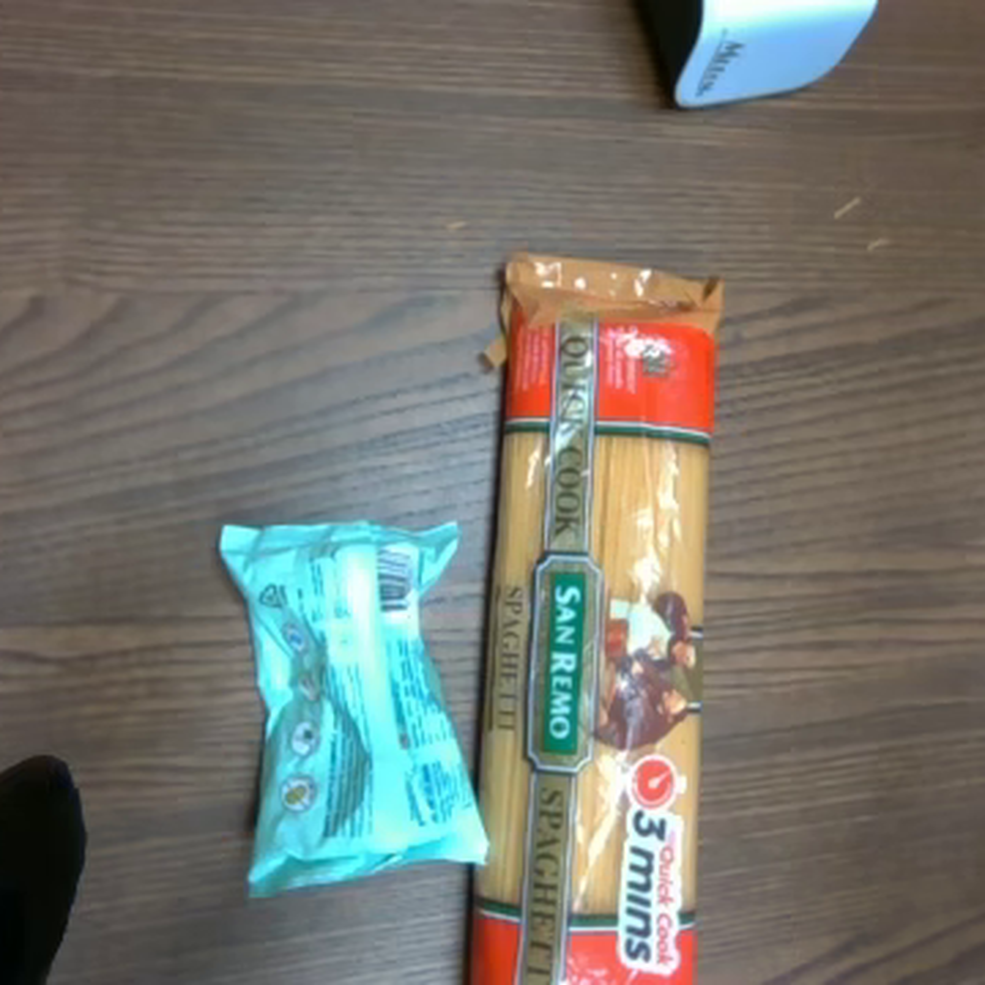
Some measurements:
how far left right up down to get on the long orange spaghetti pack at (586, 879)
right: 20 millimetres and down: 187 millimetres
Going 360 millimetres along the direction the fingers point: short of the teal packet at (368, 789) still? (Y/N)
N
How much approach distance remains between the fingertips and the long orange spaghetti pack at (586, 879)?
about 150 millimetres
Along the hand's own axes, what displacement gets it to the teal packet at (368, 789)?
left: 56 millimetres, down: 153 millimetres and forward: 159 millimetres
